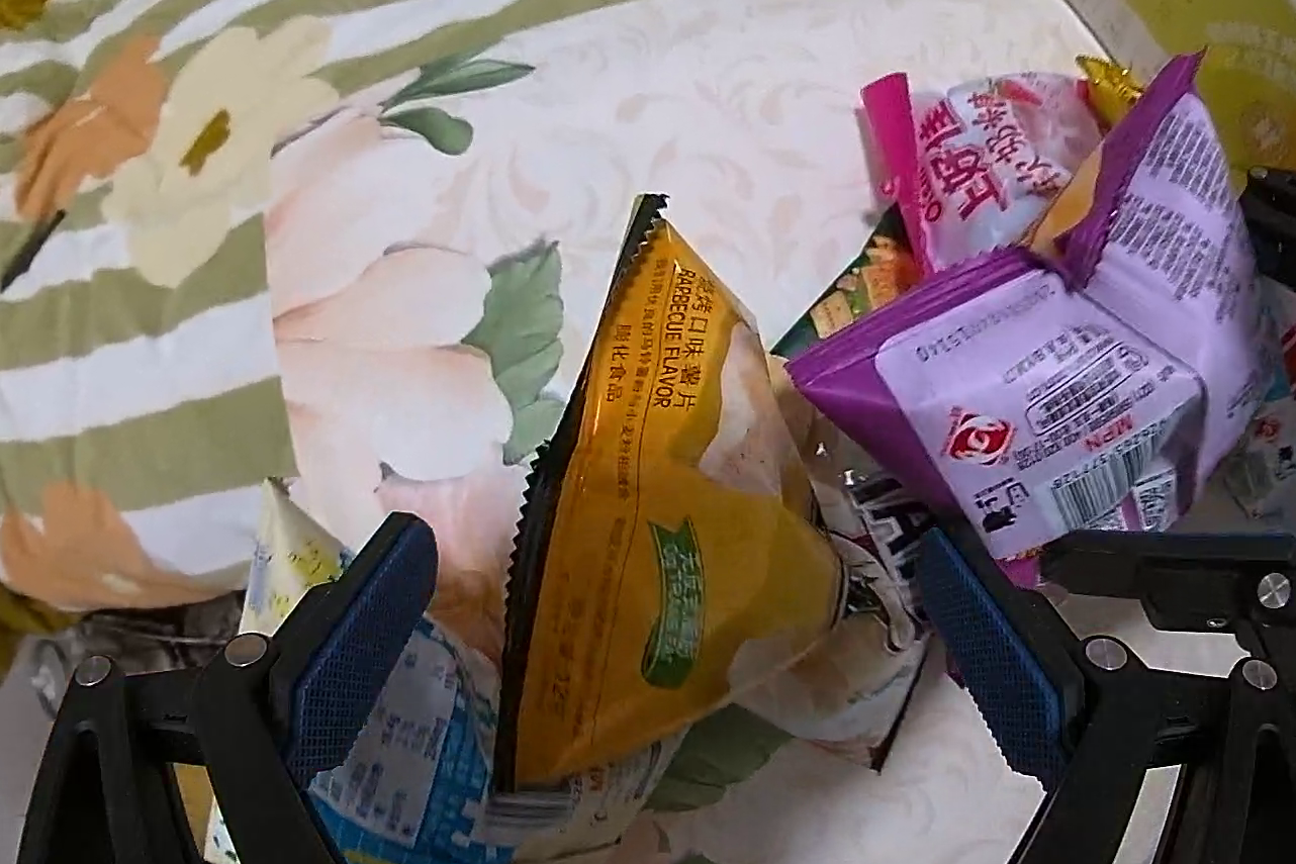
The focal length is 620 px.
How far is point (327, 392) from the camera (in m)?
0.184
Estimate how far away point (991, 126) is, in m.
0.185
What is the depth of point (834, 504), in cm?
12.0
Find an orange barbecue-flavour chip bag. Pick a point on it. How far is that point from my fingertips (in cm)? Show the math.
Where the fingertips would meet: pixel (679, 519), depth ≈ 13.1 cm
Orange barbecue-flavour chip bag: pixel (676, 570), depth ≈ 10.5 cm
Forward = object depth − fingertip depth = 10.5 − 13.1 = -2.6 cm
Right of the fingertips ≈ 0.0 cm
Down from the fingertips ≈ 0.3 cm
Total distance = √(forward² + right² + down²) = √((-2.6)² + 0.0² + 0.3²) = 2.6 cm
